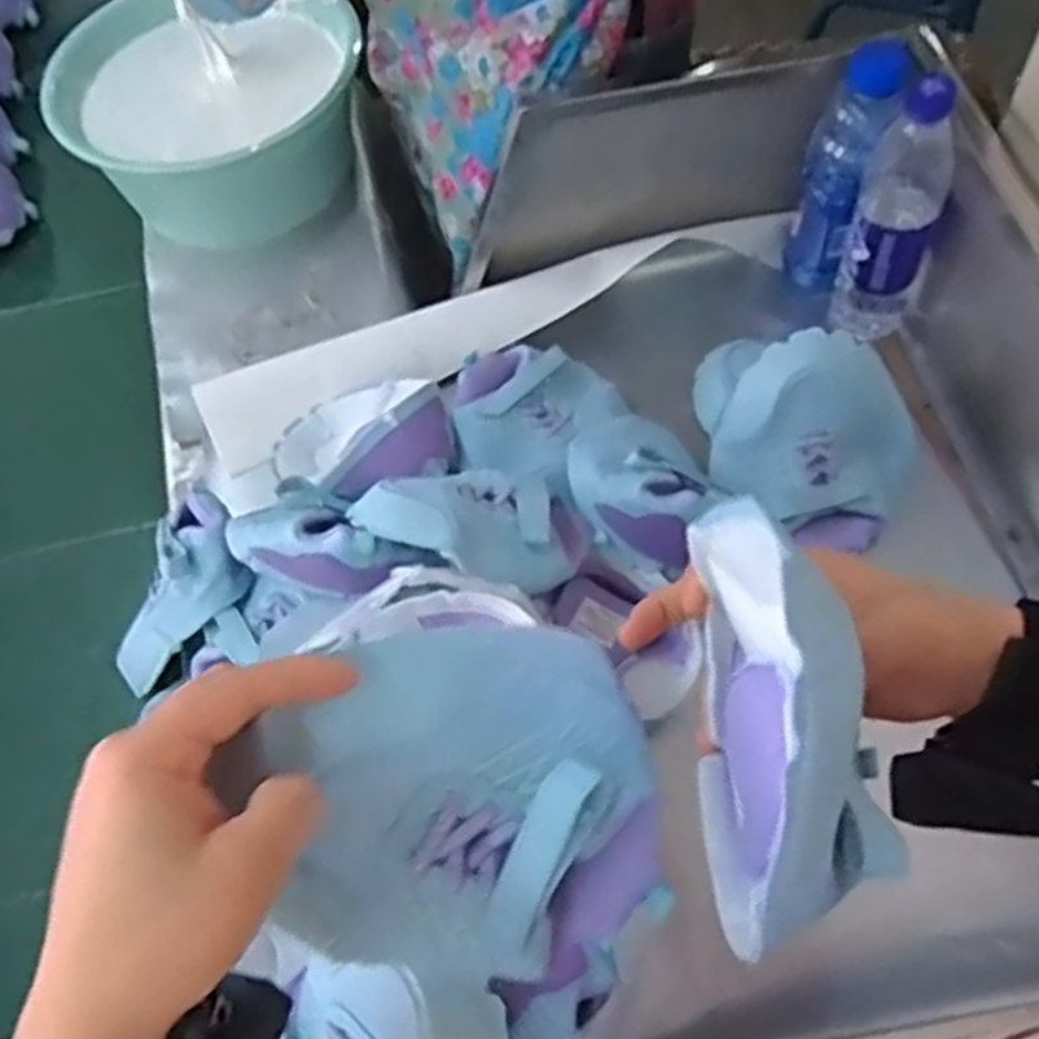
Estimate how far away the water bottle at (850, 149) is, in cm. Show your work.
Opposite edges: (891, 35), (795, 286)
Real size ≈ 22.3 cm
Size in pixels = √((891 - 795)² + (286 - 35)²) = 269 px
Focal length ≈ 950 px
Distance = focal length × real size / size in pixels = 950 × 22.3 / 269 = 78.8 cm
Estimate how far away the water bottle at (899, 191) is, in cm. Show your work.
Opposite edges: (943, 73), (855, 338)
Real size ≈ 22.2 cm
Size in pixels = √((943 - 855)² + (338 - 73)²) = 279 px
Distance = focal length × real size / size in pixels = 950 × 22.2 / 279 = 75.6 cm
